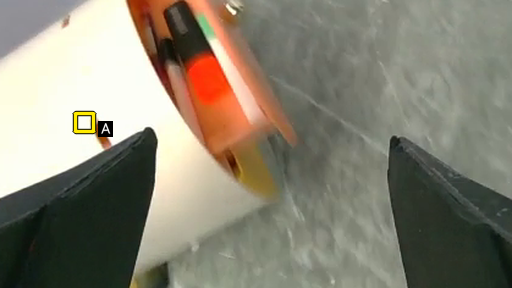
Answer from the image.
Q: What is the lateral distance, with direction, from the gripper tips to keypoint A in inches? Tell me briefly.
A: Taken left-right from the claw, keypoint A is located 5.5 inches to the left.
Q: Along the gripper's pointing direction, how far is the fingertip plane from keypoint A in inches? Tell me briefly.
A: To be level with keypoint A, the gripper must still advance 4.4 inches.
